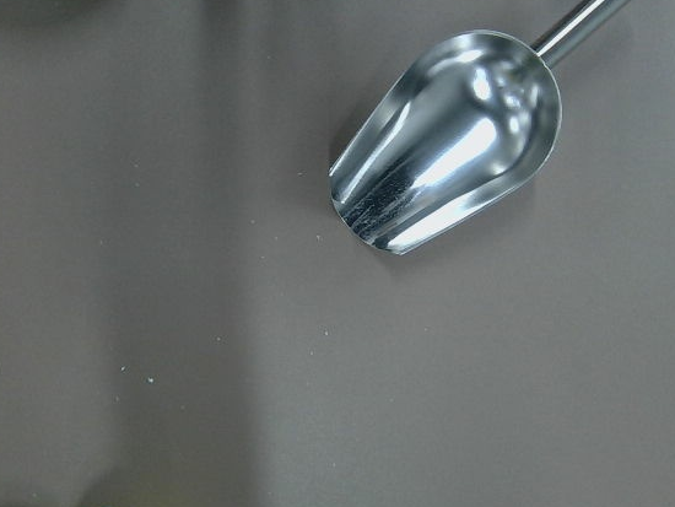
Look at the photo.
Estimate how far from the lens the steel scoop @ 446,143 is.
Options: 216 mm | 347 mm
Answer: 347 mm
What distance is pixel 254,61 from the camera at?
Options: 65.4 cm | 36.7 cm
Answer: 36.7 cm
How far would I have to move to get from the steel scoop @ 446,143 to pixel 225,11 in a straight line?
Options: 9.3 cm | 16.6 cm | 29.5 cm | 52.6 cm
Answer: 16.6 cm
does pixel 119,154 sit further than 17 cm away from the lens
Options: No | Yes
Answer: Yes
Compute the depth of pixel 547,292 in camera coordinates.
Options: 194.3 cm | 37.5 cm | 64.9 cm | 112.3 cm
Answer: 37.5 cm
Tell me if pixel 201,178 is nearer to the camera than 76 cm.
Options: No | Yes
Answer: Yes
